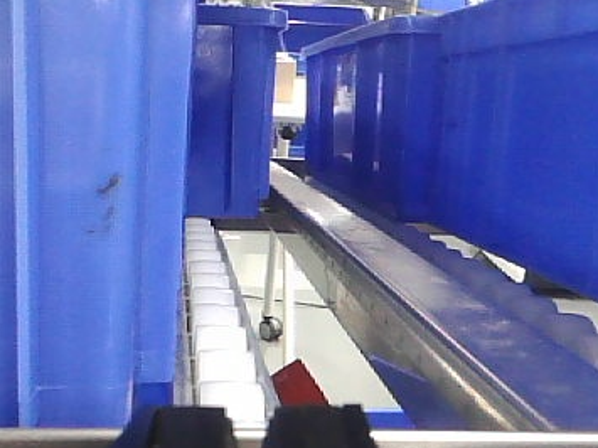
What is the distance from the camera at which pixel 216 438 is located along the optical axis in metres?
0.10

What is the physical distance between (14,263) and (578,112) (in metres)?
0.33

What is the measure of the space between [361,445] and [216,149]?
0.60 metres

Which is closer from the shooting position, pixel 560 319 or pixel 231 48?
pixel 560 319

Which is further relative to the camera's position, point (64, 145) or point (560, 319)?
point (560, 319)

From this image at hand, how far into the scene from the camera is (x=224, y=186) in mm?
704

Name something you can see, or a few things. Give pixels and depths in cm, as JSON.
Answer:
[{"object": "roller track", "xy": [216, 324], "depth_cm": 37.2}]

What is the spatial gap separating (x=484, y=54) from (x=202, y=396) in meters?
0.40

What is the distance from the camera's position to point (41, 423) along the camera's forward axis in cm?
20.0

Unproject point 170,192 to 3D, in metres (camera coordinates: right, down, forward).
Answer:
(-0.037, -0.009, 0.239)

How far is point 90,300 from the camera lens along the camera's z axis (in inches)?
8.33

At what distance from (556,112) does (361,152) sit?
25.8 centimetres

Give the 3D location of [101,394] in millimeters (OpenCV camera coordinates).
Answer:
(-51, 45, 215)

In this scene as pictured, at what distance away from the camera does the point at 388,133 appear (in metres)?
0.68

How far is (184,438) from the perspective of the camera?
9.9 cm

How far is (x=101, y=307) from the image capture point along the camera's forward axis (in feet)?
0.70

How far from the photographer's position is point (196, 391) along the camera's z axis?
0.29m

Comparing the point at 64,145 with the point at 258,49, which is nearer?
the point at 64,145
